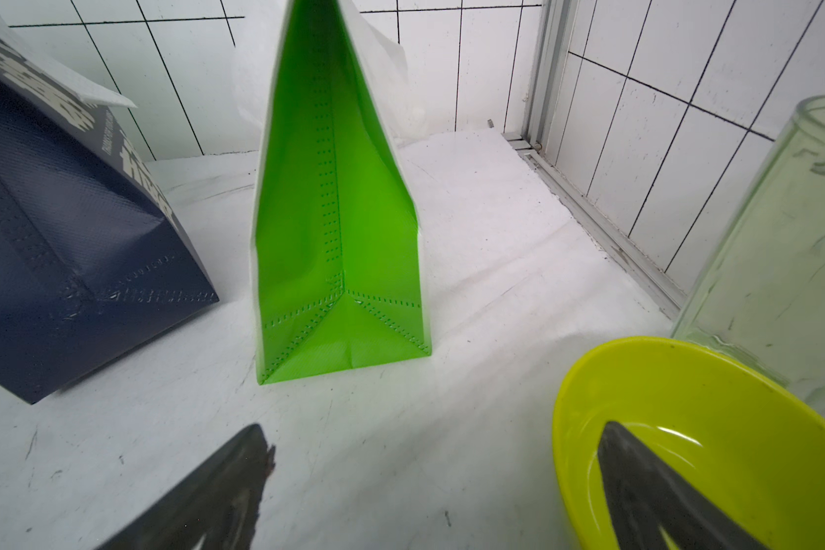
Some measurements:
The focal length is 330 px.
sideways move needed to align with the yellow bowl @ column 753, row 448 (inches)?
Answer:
5.5 in right
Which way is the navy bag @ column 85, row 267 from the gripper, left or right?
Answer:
left
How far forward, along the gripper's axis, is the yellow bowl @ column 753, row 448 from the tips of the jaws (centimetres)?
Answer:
3.1 cm
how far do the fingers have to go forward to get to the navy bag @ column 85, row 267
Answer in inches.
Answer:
3.3 in
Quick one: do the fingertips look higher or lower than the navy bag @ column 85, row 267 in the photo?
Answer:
lower
